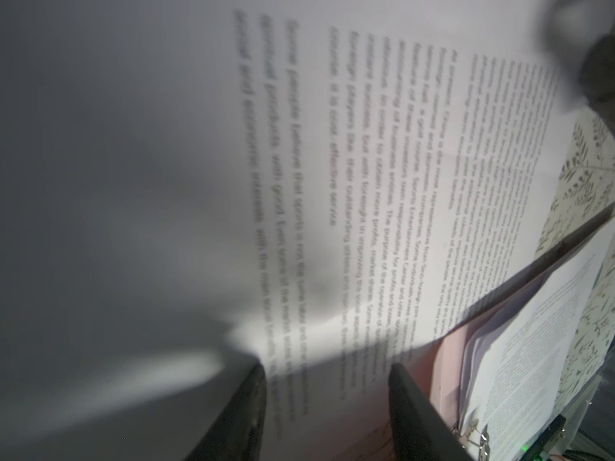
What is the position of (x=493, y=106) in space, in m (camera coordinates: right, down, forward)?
(0.081, -0.050, 0.107)

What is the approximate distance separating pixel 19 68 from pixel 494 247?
18.9 centimetres

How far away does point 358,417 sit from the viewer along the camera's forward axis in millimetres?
135

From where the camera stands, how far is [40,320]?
64 mm

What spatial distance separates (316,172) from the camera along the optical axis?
8.1 centimetres

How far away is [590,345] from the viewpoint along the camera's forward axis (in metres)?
0.365

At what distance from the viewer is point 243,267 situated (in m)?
0.081

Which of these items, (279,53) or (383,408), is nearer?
(279,53)

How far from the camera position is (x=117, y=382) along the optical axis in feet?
0.248

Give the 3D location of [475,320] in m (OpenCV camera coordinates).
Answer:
(0.107, 0.053, 0.156)

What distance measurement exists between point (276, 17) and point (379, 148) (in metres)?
0.046

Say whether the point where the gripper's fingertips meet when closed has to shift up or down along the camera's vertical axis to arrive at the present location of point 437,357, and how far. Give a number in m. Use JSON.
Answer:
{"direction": "down", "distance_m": 0.020}

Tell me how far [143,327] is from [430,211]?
109 millimetres

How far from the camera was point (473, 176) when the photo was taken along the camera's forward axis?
0.115 m

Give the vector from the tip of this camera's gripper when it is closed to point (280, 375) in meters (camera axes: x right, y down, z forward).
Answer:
(-0.017, 0.002, 0.008)

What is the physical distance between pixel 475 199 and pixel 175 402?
5.70 inches

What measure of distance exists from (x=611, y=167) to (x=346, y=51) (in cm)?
25.8

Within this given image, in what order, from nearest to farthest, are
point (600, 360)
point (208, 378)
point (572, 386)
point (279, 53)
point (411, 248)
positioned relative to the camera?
point (279, 53), point (208, 378), point (411, 248), point (572, 386), point (600, 360)

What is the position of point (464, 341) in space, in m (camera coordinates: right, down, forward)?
(0.101, 0.067, 0.159)

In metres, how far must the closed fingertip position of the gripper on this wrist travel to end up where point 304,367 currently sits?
0.014

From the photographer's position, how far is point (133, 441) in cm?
8.3

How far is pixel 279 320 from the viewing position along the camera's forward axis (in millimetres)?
93

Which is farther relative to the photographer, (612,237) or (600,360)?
(600,360)

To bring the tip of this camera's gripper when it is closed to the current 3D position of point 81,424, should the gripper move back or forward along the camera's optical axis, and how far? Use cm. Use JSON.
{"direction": "back", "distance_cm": 1.9}

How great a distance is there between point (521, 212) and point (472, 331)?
0.075 m

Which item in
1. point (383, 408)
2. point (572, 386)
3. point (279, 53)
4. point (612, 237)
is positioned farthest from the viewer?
point (572, 386)

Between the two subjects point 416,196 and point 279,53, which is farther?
point 416,196
